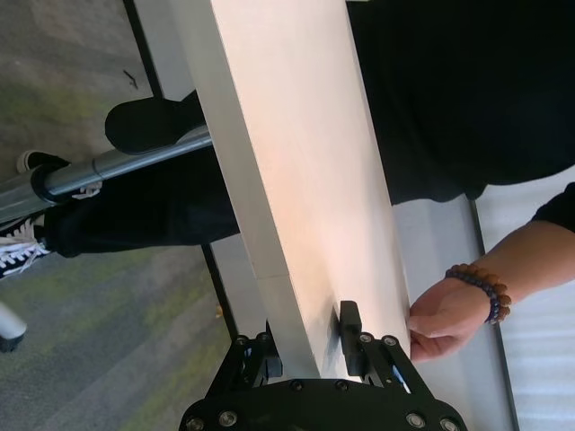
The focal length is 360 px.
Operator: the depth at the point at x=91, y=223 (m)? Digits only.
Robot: 0.689
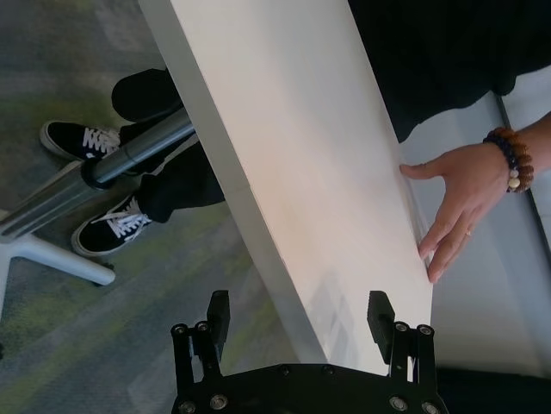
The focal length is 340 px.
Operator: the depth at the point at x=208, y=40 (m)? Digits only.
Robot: 0.149
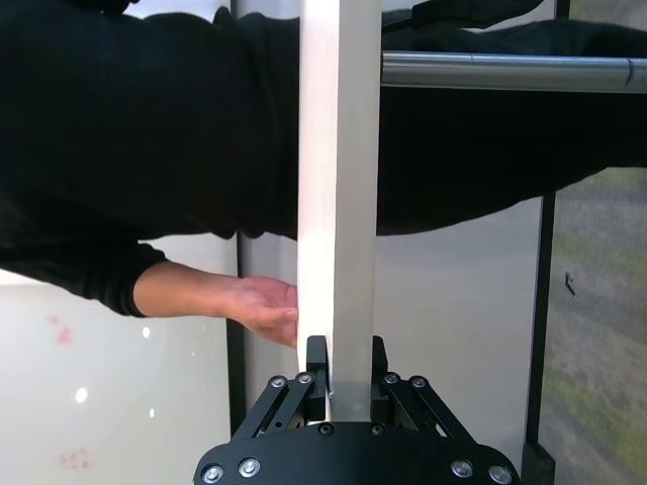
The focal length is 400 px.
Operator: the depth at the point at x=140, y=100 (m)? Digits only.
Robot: 0.486
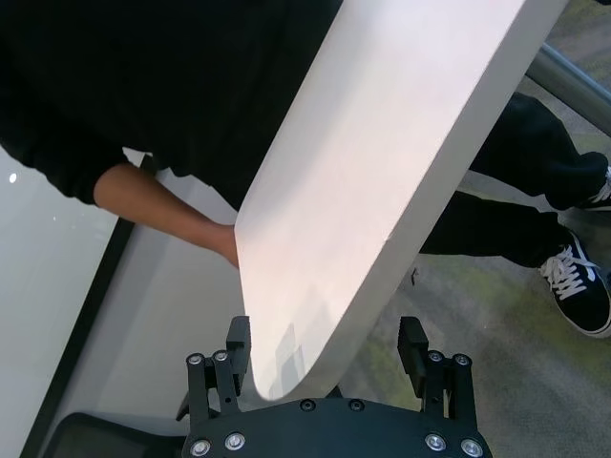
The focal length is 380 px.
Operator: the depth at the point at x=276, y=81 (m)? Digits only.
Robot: 0.519
